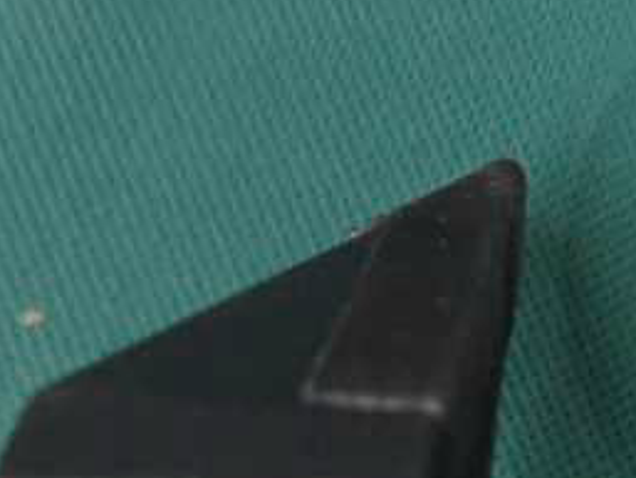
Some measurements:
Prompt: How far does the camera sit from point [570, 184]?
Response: around 17.6 cm

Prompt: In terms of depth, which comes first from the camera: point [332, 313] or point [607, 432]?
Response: point [332, 313]

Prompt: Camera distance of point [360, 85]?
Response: around 17.7 cm

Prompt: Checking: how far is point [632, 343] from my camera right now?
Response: around 17.5 cm

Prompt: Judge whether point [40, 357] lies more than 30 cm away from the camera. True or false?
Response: false

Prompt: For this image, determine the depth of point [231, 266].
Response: around 17.5 cm

